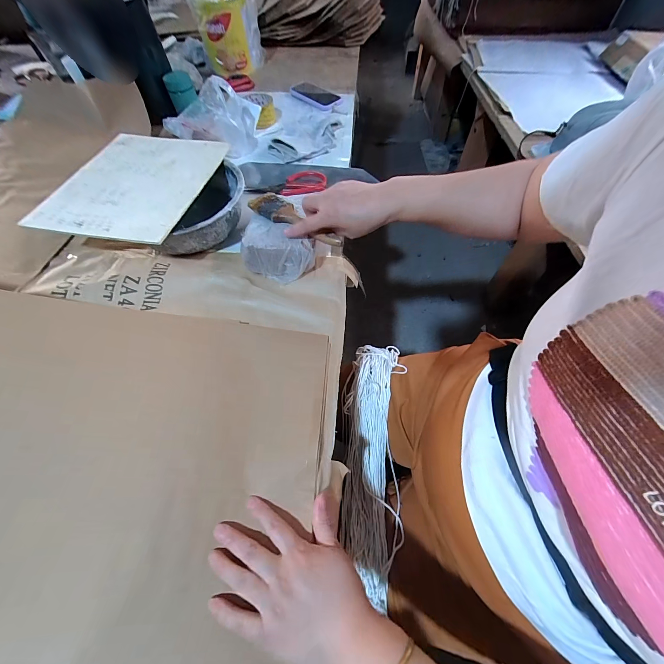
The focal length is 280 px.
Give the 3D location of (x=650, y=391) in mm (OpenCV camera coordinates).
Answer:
(173, 32, 151)

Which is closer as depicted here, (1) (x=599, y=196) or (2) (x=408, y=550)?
(1) (x=599, y=196)

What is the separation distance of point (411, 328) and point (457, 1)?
143.8cm

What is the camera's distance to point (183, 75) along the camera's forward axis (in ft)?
2.245

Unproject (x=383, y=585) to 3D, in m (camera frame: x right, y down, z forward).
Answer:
(0.066, 0.329, 0.361)

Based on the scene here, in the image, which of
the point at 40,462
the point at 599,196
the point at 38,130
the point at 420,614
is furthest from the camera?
the point at 38,130

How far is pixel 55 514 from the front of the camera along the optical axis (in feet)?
0.842

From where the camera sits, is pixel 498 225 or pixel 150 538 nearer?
pixel 150 538

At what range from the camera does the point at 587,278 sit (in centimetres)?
19.1

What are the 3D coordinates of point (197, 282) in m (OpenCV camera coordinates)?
(-0.221, -0.082, 0.459)

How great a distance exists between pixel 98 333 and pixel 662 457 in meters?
0.477

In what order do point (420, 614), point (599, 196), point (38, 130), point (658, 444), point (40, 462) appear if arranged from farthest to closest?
point (38, 130), point (420, 614), point (40, 462), point (599, 196), point (658, 444)

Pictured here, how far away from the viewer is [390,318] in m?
1.248

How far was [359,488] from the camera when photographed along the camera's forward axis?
1.475ft

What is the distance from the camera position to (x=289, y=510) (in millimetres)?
298

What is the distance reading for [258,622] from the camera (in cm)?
23.7

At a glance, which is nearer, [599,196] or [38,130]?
[599,196]

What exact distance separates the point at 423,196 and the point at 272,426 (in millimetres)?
349

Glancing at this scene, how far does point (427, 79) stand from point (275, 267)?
2.292 meters

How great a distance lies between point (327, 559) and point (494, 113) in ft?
4.591

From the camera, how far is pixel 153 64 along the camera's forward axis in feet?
2.367

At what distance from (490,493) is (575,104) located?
5.243ft

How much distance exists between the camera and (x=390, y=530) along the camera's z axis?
38.7 cm
